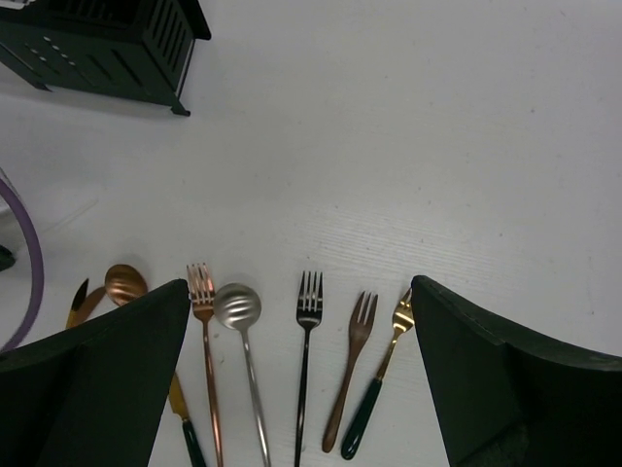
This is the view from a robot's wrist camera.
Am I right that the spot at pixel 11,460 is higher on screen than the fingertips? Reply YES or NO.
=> NO.
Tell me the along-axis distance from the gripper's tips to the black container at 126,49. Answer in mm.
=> 250 mm.
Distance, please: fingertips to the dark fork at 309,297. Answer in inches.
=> 10.1 in.
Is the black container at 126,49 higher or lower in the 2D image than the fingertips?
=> Higher.
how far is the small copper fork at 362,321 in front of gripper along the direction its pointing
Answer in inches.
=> 4.2 in.
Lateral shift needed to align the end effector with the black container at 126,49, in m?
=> 0.152 m left.
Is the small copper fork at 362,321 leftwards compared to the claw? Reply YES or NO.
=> NO.
